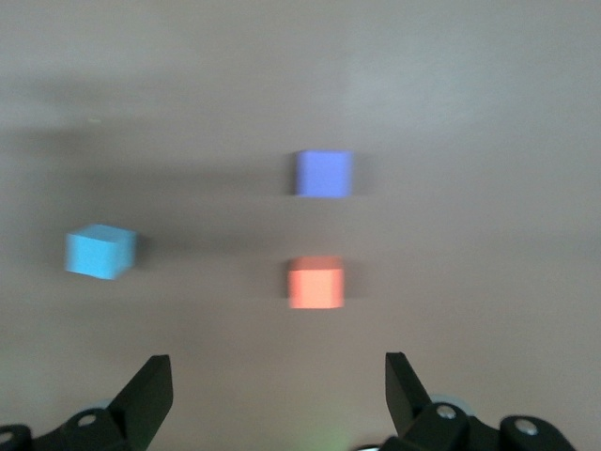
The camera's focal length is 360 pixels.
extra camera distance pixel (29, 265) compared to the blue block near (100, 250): 9.0 centimeters
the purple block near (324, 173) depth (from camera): 48.5 centimeters
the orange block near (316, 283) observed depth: 52.7 centimeters
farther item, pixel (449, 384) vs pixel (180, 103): pixel (449, 384)
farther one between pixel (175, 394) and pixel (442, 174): pixel (175, 394)
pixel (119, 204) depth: 58.3 centimeters
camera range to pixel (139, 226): 59.0 centimeters
